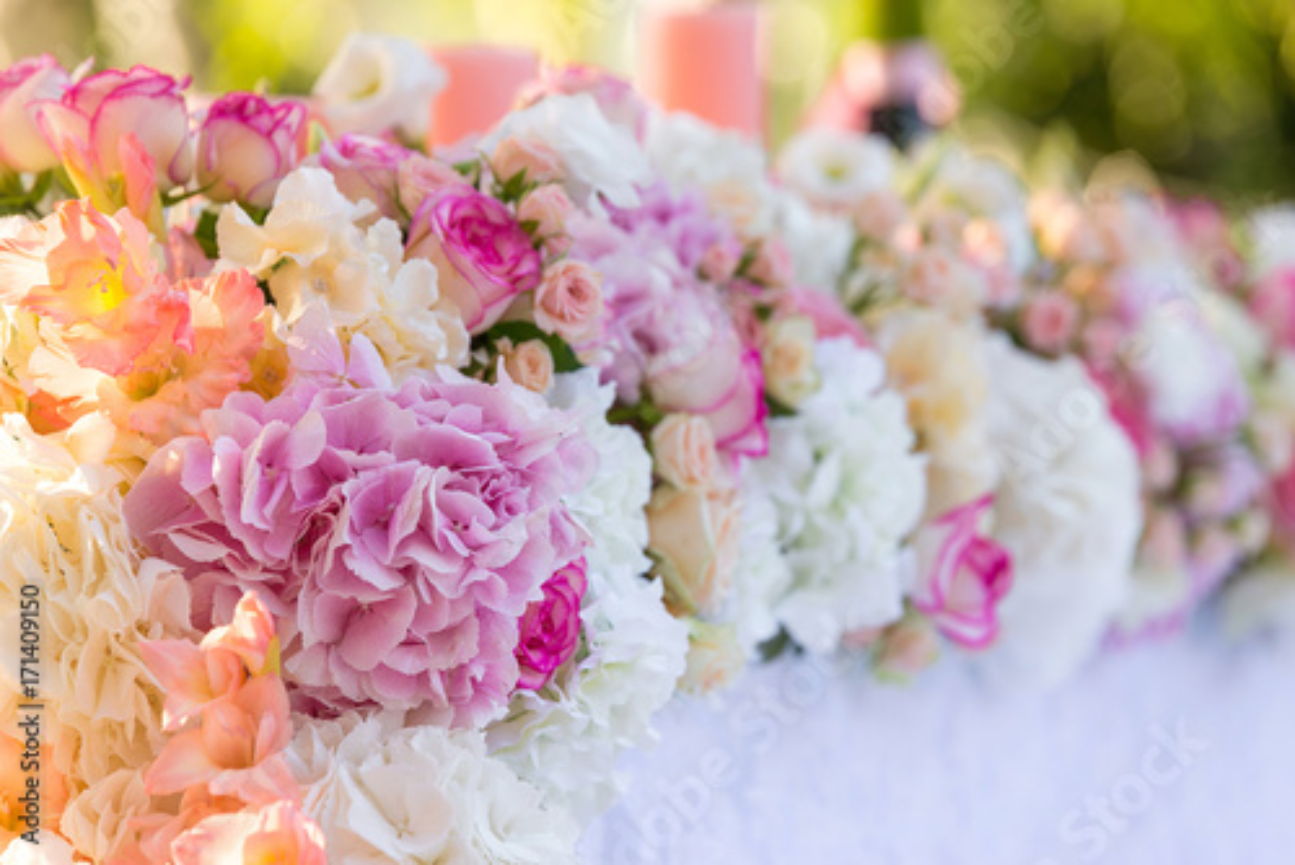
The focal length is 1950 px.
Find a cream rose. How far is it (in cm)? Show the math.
Location: (695, 545)
Edges: (687, 490), (703, 612)
Span in the image = √((703 − 687)² + (612 − 490)²) = 123 px
Physical span ≈ 5.0 cm
Distance = focal length × physical span ÷ span in the image = 1950 × 5.0 ÷ 123 = 79.3 cm
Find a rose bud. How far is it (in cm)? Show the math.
Location: (123, 120)
Edges: (40, 112), (187, 133)
Span in the image = √((187 − 40)² + (133 − 112)²) = 148 px
Physical span ≈ 5.4 cm
Distance = focal length × physical span ÷ span in the image = 1950 × 5.4 ÷ 148 = 71.1 cm
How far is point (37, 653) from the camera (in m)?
0.644
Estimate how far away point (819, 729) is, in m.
0.914
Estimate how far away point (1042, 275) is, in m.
1.114
